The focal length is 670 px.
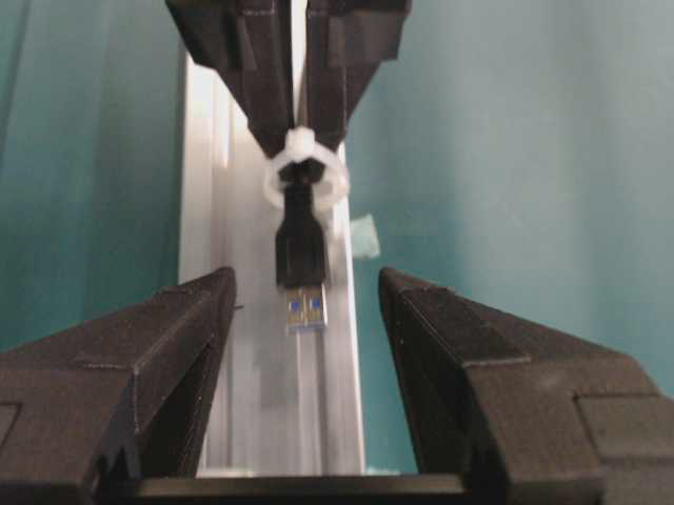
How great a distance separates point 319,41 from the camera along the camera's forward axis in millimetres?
152

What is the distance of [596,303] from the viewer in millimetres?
244

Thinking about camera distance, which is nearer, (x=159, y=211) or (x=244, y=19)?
(x=244, y=19)

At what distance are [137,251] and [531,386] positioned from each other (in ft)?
0.666

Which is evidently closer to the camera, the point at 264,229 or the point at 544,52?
the point at 264,229

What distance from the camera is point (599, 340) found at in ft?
0.783

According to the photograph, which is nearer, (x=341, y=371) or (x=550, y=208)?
(x=341, y=371)

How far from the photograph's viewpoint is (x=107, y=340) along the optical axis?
9.8cm

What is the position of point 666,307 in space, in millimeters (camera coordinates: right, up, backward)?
(124, -21, -242)

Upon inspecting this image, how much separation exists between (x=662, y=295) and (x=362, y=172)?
0.121 metres

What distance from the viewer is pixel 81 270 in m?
0.257

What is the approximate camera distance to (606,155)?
0.874 ft

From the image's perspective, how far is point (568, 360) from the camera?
8.6 cm

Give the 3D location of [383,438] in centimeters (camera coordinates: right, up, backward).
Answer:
(2.1, -6.5, -22.9)

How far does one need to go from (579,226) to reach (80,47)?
22.5 centimetres

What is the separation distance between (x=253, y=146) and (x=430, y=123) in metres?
0.074

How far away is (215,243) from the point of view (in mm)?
242

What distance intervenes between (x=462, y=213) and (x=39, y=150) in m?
0.175

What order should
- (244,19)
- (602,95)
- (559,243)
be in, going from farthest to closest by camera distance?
(602,95), (559,243), (244,19)

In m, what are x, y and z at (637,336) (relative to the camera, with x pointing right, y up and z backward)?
(0.112, -0.031, -0.239)

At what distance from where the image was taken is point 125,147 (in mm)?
276

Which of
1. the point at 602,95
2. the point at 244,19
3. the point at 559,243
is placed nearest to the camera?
the point at 244,19
